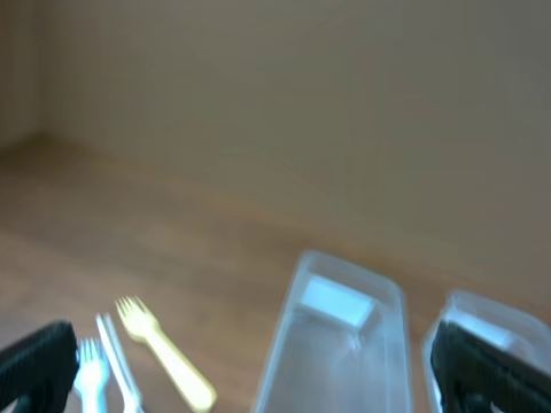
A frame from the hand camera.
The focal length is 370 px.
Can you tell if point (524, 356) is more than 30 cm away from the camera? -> yes
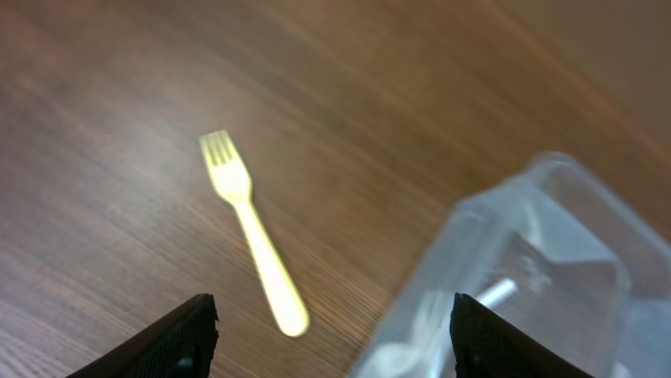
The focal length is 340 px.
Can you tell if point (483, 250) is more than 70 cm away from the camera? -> no
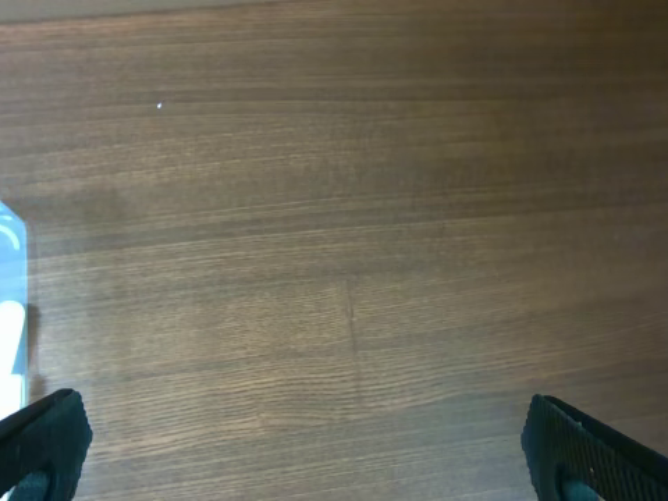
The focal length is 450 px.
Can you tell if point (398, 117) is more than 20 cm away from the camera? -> yes
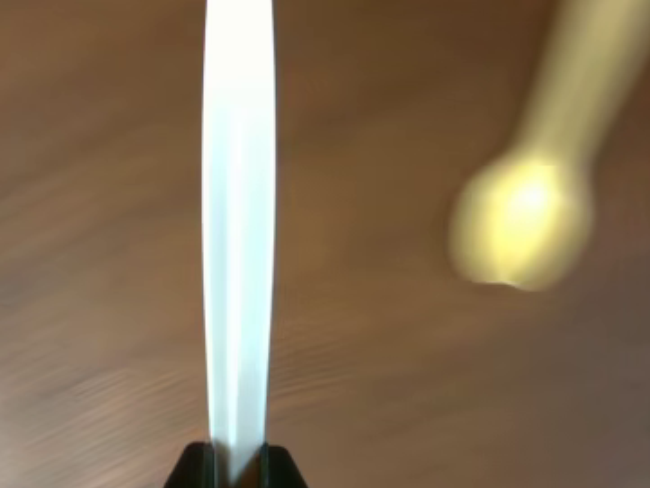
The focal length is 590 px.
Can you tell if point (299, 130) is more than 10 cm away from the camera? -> yes
